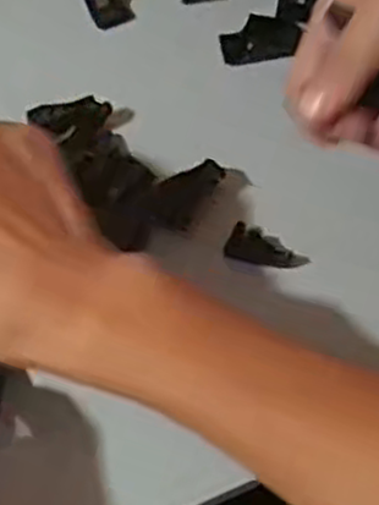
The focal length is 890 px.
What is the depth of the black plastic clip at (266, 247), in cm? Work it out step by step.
Endpoints: (229, 236), (306, 263)
Actual size ~ 3.7 cm
Apparent size = sqrt((306 - 229)**2 + (263 - 236)**2) = 82 px
Distance from the camera = focal length * actual size / apparent size = 890 * 3.7 / 82 = 40.2 cm
